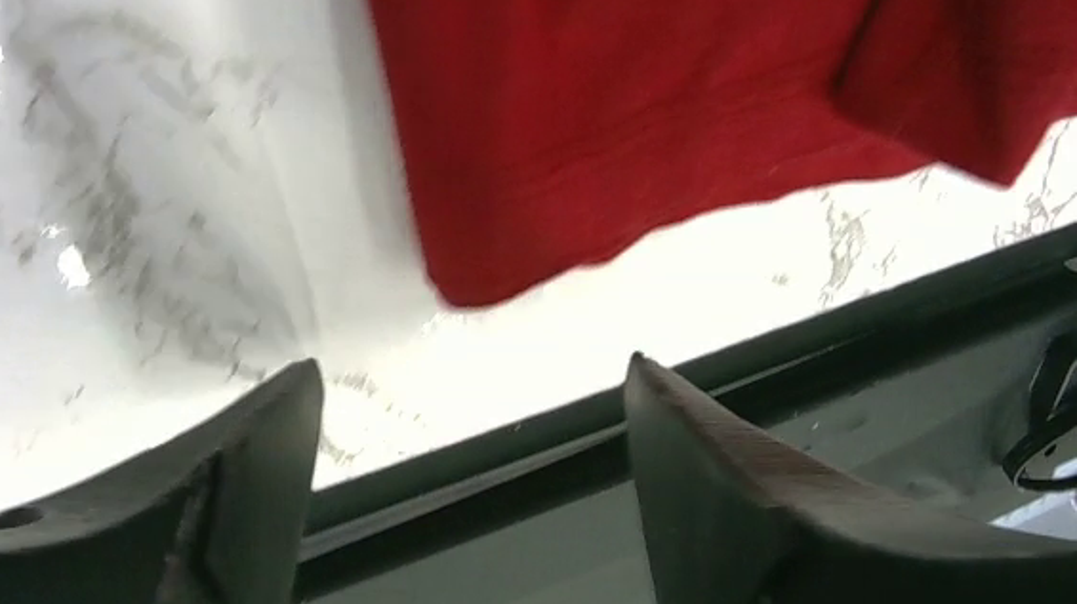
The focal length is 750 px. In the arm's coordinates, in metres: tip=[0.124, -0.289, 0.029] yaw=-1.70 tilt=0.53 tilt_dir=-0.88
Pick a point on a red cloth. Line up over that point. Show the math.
Red cloth: pixel (647, 27)
Spot straight below the gripper: (434, 328)
Error right in the image ≈ 0.044 m
Error up in the image ≈ 0.062 m
Image right, in the arm's axes = (cos(yaw), sin(yaw)) = (cos(-1.70), sin(-1.70)) = (-0.129, -0.992)
Image up, in the arm's axes = (-sin(yaw), cos(yaw)) = (0.992, -0.129)
Move = error right × image right + error up × image up = 0.044 × (-0.129, -0.992) + 0.062 × (0.992, -0.129) = (0.056, -0.052) m
Goal = tip + move = (0.124, -0.289) + (0.056, -0.052) = (0.180, -0.341) m
Distance to move = √(0.056² + (-0.052)²) = 0.076 m
Lined up before the move (within 0.02 m)? 0.076 ≥ 0.02, so no
